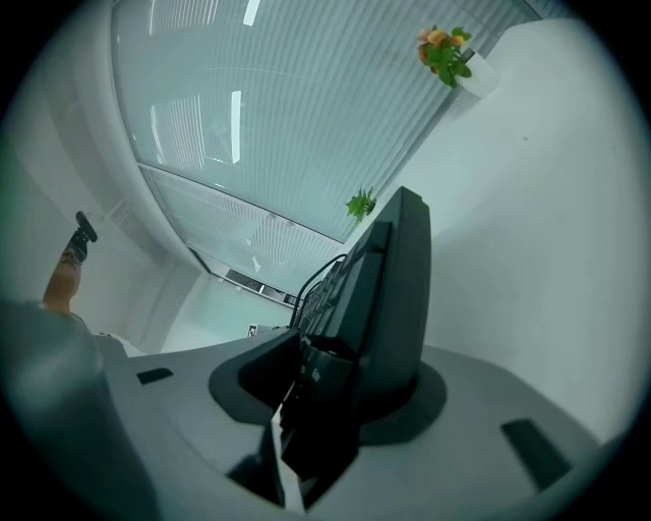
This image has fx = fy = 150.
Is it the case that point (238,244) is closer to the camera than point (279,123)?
no
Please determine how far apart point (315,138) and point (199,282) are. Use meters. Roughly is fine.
approx 2.7 m
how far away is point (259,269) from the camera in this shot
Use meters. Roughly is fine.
That's 1.3 m.
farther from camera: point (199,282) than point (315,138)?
yes
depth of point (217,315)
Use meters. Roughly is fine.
The camera is 2.0 m from point (217,315).
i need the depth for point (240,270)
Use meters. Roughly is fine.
About 1.4 m from the camera.
